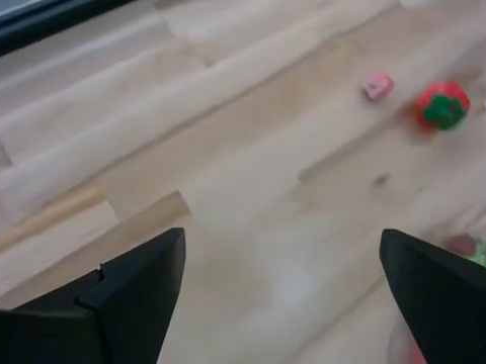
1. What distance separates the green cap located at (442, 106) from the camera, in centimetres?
29.6
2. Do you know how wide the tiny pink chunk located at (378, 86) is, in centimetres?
2.7
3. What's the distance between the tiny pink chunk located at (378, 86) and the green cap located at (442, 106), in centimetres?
6.0
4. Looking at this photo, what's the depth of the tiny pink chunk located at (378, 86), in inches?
12.3
